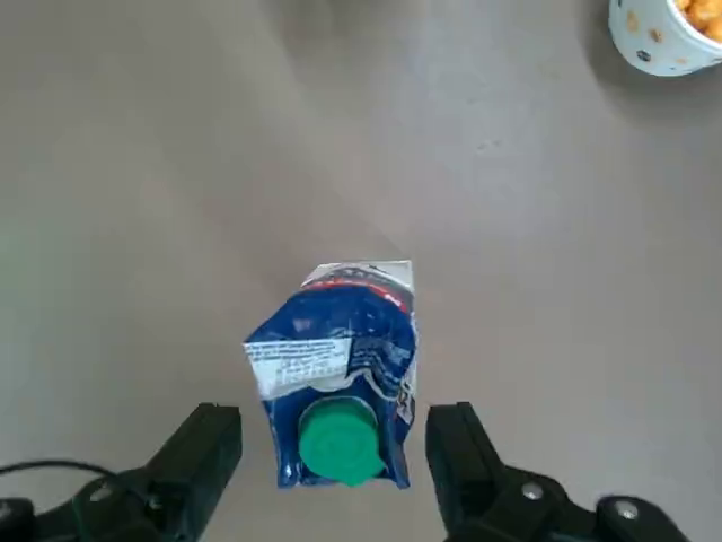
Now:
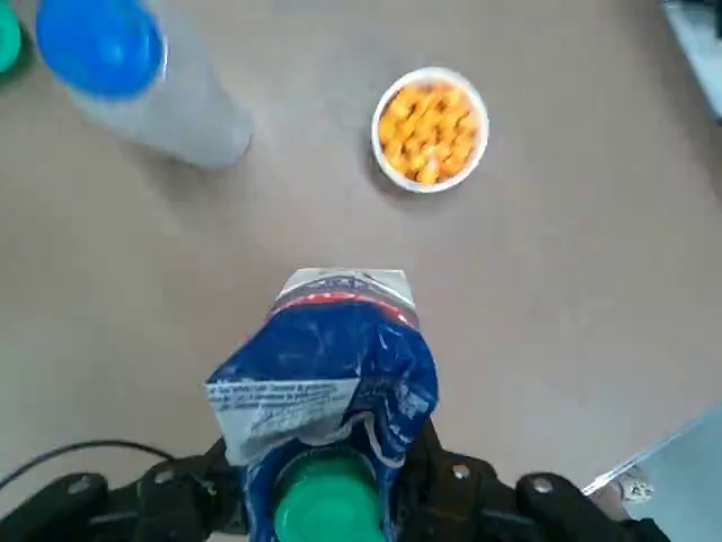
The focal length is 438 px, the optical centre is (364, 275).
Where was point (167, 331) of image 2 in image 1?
[242, 227]
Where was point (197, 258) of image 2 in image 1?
[308, 127]
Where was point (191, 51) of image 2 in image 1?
out of view
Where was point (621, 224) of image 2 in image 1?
out of view
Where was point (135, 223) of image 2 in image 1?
[232, 59]
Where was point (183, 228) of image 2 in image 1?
[297, 80]
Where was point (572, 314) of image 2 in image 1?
out of view
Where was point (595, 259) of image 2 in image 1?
out of view
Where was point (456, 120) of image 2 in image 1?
out of view
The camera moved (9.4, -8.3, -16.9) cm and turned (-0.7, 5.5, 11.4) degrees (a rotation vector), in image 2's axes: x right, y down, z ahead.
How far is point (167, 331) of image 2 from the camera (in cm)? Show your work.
In image 1: (242, 227)
Lens distortion: small
With the camera's turn undone = (242, 227) rotated by (0.7, -5.5, -11.4) degrees = (187, 250)
Parallax in y = 250 - 331 = -81 px
Pixels from centre = 250 - 275 = -25 px
Depth = (focal length * move down - pixels from centre * move ahead) / parallax = (438 * (-8.3) - (-25) * (-16.9)) / (-81) = (-3635.4 - 422.5) / (-81) = -4057.9 / (-81) = 50.1 cm
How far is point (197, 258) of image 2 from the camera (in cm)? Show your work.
In image 1: (308, 127)
Lens distortion: small
With the camera's turn undone = (308, 127) rotated by (0.7, -5.5, -11.4) degrees = (235, 137)
Parallax in y = 137 - 258 = -121 px
Pixels from centre = 137 - 275 = -138 px
Depth = (focal length * move down - pixels from centre * move ahead) / parallax = (438 * (-8.3) - (-138) * (-16.9)) / (-121) = (-3635.4 - 2332.2) / (-121) = -5967.6 / (-121) = 49.3 cm
